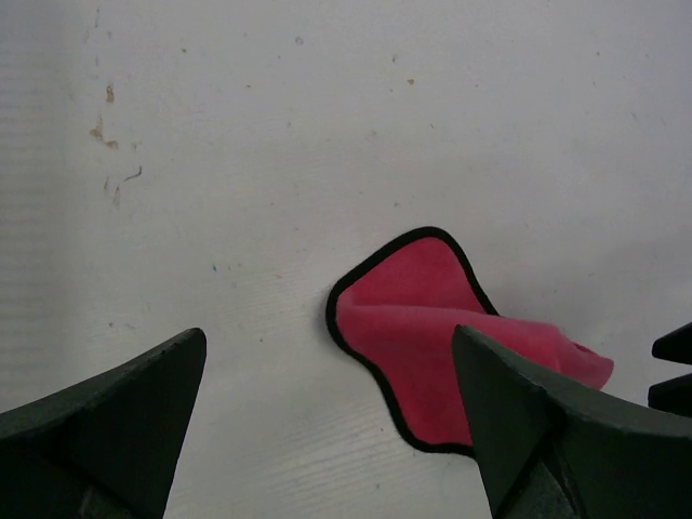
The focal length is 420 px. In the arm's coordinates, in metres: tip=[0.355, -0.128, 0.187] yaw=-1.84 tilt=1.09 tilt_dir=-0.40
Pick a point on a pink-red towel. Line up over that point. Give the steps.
Pink-red towel: pixel (434, 324)
Where the gripper would land: (281, 348)
Error right in the picture: about 0.102 m
Error up in the picture: about 0.016 m
Picture right, in the arm's axes = (cos(yaw), sin(yaw)) = (cos(-1.84), sin(-1.84)) = (-0.266, -0.964)
Picture up, in the arm's axes = (-sin(yaw), cos(yaw)) = (0.964, -0.266)
Move = error right * picture right + error up * picture up = 0.102 * (-0.266, -0.964) + 0.016 * (0.964, -0.266) = (-0.012, -0.103) m
New position = tip + move = (0.355, -0.128) + (-0.012, -0.103) = (0.343, -0.231) m
Length of the move = sqrt((-0.012)^2 + (-0.103)^2) = 0.104 m
Already lined up (within 0.02 m)? 0.104 >= 0.02, so no
